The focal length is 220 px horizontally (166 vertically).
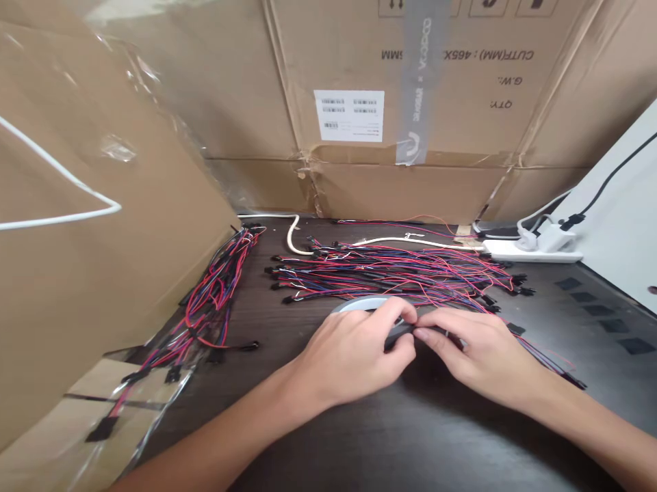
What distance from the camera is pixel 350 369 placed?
161 mm

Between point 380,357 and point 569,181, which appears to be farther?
point 569,181

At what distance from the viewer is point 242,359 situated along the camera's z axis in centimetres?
27.7

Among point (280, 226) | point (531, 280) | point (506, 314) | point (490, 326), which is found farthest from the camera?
point (280, 226)

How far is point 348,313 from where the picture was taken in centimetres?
18.9

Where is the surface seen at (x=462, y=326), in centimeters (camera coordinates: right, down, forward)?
(11.1, 8.8, 15.9)

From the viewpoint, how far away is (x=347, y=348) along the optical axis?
165mm

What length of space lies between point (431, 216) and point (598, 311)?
0.339 metres

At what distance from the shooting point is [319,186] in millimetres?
453

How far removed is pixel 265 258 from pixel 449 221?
405 millimetres

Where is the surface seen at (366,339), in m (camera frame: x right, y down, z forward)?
(0.030, 0.096, 0.164)

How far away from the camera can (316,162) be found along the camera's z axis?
0.400 metres

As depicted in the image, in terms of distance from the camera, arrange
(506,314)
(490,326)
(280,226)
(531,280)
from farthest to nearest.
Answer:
(280,226) > (531,280) > (506,314) > (490,326)

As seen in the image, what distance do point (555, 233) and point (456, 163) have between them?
226mm

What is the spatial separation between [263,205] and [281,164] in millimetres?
157

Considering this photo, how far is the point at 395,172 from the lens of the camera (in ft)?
1.222

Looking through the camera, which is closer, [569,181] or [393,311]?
[393,311]

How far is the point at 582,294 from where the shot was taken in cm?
25.4

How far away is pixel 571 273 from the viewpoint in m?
0.289

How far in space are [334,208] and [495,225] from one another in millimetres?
372

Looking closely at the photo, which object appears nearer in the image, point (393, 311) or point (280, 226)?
point (393, 311)

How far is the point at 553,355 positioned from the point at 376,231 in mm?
365

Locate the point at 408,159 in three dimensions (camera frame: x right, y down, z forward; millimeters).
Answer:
(136, -194, 341)
